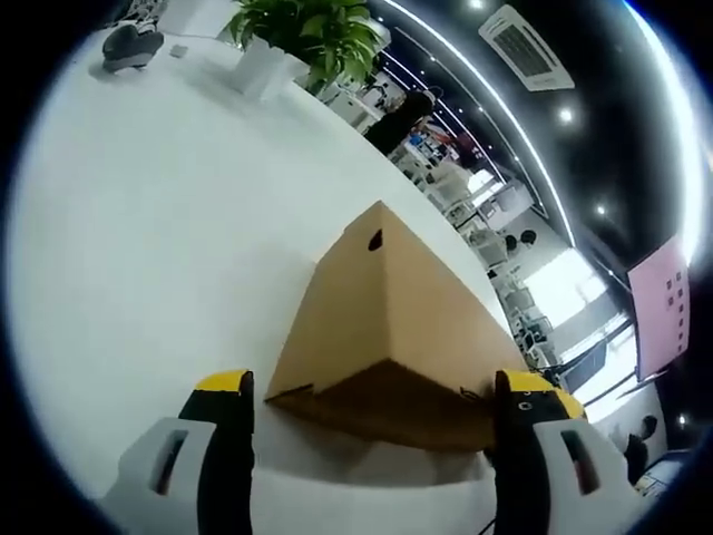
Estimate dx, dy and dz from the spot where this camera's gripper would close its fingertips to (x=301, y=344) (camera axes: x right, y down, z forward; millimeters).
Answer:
(-40, -5, 12)

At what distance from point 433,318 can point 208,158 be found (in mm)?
271

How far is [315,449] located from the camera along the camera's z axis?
0.121 m

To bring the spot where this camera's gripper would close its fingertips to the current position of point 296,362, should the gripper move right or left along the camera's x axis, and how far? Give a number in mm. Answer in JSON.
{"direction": "left", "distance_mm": 40}

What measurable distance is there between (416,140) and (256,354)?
583.3 cm

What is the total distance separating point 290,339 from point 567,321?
5.232 metres

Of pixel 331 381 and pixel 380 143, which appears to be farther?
pixel 380 143

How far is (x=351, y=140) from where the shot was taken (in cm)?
67.4

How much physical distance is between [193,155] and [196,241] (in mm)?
121

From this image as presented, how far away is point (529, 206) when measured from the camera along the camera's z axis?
548.1cm

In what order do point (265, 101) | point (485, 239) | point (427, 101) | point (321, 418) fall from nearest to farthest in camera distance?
1. point (321, 418)
2. point (265, 101)
3. point (427, 101)
4. point (485, 239)

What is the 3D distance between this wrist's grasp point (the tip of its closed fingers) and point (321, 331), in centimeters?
3.0

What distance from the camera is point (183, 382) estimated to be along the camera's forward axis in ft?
0.292

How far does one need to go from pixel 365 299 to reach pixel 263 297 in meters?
0.095

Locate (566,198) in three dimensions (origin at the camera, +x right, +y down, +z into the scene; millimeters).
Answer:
(4058, -1489, 3427)

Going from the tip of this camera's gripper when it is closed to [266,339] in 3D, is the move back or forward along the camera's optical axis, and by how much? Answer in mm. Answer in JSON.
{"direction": "forward", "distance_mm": 25}

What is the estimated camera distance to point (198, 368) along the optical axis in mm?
102

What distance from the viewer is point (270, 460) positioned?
96 millimetres

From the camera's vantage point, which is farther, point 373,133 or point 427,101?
point 373,133

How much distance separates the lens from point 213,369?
10.8 cm

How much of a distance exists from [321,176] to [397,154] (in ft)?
9.464

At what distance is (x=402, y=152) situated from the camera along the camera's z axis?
2.814 m

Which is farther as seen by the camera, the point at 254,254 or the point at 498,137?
the point at 498,137

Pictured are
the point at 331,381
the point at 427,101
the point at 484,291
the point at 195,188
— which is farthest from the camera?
the point at 427,101

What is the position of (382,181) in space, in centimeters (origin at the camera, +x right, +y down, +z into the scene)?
(3.4, -24.8, 61.8)

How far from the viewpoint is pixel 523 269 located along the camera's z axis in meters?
4.820

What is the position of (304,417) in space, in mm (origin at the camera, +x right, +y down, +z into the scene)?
(-44, 97, 130)
